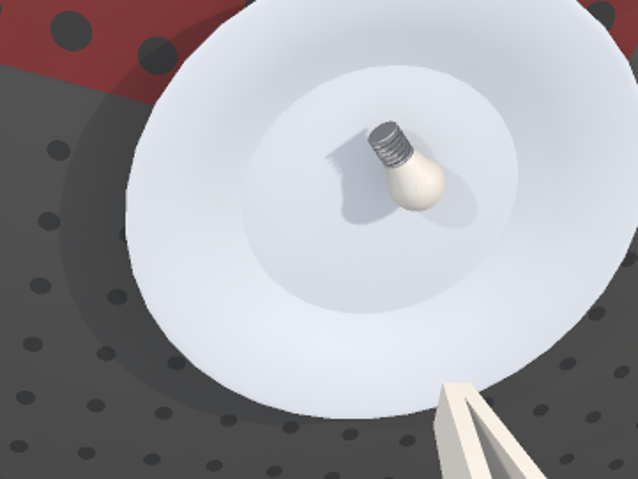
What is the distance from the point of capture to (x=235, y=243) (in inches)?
10.54

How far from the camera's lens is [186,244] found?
0.837 feet

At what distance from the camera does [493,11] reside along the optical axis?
0.225 metres

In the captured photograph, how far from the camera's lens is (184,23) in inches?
8.96

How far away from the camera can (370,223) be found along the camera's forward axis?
0.901 feet

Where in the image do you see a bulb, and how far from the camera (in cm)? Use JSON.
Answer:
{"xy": [407, 170], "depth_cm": 24.5}

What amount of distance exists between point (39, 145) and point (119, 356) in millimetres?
99

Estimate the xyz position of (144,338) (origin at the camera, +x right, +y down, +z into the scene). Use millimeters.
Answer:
(-73, 41, 293)

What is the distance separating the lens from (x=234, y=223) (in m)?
0.264

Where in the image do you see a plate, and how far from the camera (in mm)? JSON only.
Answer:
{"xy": [311, 212], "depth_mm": 268}

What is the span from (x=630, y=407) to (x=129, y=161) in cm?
27.0

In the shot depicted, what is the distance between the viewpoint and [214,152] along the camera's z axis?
24.2 cm

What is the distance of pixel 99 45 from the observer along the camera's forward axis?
22.7 centimetres

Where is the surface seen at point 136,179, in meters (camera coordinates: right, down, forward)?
(-0.060, -0.020, 0.229)
